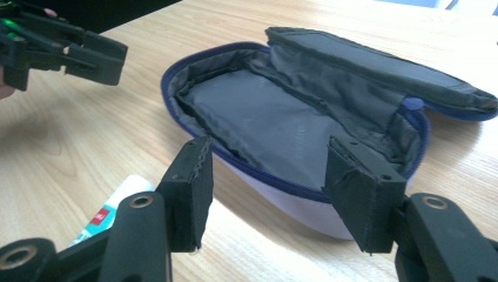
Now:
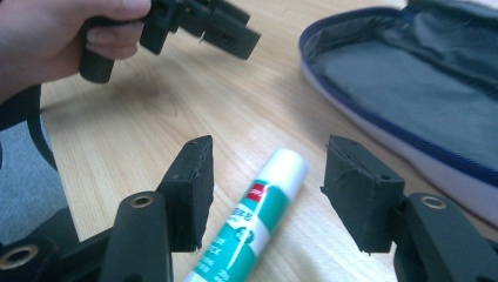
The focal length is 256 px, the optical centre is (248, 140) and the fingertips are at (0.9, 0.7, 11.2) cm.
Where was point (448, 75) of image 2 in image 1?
[292, 95]
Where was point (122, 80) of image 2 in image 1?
[13, 124]
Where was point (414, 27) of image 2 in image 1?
[271, 56]
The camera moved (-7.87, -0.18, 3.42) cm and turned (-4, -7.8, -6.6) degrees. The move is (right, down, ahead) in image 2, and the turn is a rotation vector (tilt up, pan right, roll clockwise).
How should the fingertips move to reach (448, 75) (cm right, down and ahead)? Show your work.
Same point in image 1: (292, 95)
Lens distortion: small
Corrected for the turn = (292, 95) rotated by (4, 7.8, 6.6) degrees = (336, 82)
Shift in x = 336 − 448 = -112 px
Pixels from centre = 336 − 248 = 88 px
Depth = (focal length × move right − pixels from centre × move ahead) / shift = (256 × (-7.87) − 88 × 3.42) / (-112) = (-2014.72 − 300.96) / (-112) = -2315.68 / (-112) = 20.7 cm
Right of the camera = (x − centre x) × depth / focal length = (448 − 248) × 20.7 / 256 = 16.2 cm
Down from the camera = (y − centre y) × depth / focal length = (75 − 140) × 20.7 / 256 = -5.3 cm
From the fingertips = (right, down, depth) − fingertips = (16.2, -5.3, 20.7) − (0.9, 0.7, 11.2) = (15.3, -6.0, 9.5) cm
Between the fingers? no
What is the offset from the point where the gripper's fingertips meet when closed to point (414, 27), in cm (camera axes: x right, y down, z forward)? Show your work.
Same point in image 1: (271, 56)
Lens distortion: small
Corrected for the turn = (271, 56) rotated by (4, 7.8, 6.6) degrees = (319, 39)
Shift in x = 319 − 414 = -95 px
Pixels from centre = 319 − 248 = 71 px
Depth = (focal length × move right − pixels from centre × move ahead) / shift = (256 × (-7.87) − 71 × 3.42) / (-95) = (-2014.72 − 242.82) / (-95) = -2257.54 / (-95) = 23.8 cm
Right of the camera ≈ 15.6 cm
Down from the camera ≈ -10.6 cm
From the fingertips = (right, down, depth) − fingertips = (15.6, -10.6, 23.8) − (0.9, 0.7, 11.2) = (14.7, -11.3, 12.6) cm
Between the fingers? no
